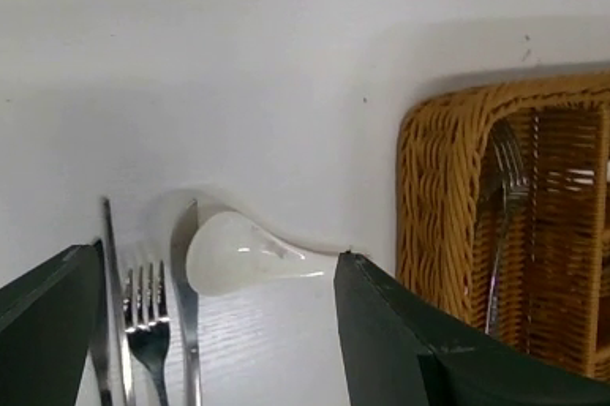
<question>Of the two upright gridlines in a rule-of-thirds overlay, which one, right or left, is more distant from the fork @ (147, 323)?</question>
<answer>Right.</answer>
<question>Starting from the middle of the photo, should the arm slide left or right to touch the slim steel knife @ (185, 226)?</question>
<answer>Left.</answer>
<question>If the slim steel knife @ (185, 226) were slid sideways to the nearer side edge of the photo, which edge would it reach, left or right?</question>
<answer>Left.</answer>
